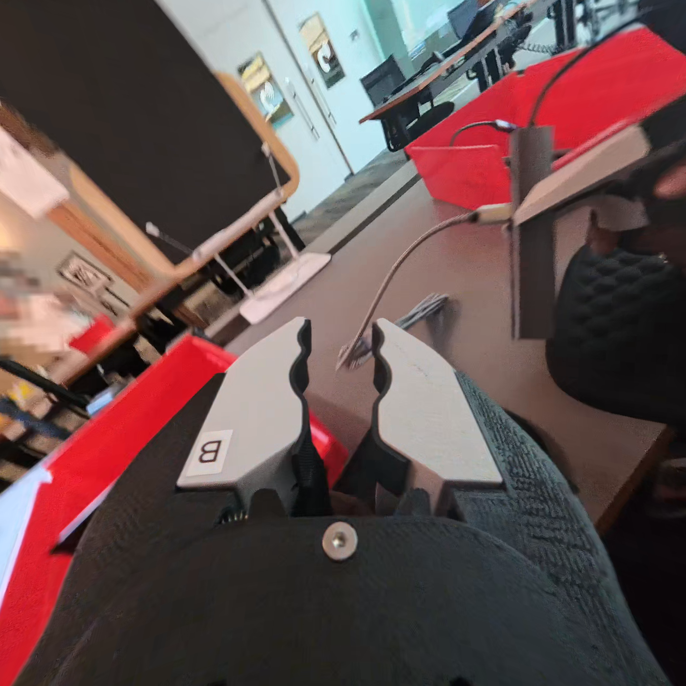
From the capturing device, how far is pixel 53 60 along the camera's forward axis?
44.5 centimetres

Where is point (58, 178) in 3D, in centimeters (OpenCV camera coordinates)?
(-404.1, -233.4, 409.2)

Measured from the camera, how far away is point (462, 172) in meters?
0.390

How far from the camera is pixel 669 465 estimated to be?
17.0cm

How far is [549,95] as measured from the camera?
437 millimetres

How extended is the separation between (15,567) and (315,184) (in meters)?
5.337

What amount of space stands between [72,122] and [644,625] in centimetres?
85.7

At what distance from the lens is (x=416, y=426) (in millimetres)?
79

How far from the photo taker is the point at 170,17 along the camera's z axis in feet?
1.585

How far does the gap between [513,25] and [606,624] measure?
3.550m

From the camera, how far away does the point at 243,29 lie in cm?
375.2

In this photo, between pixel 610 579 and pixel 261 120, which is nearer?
pixel 610 579

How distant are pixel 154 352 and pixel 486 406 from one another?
3409mm

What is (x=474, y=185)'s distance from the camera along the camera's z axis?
386mm

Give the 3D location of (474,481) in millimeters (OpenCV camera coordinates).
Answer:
(29, 31, 64)

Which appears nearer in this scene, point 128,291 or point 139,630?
point 139,630

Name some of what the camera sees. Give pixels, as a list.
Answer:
- braided cable (389,274)
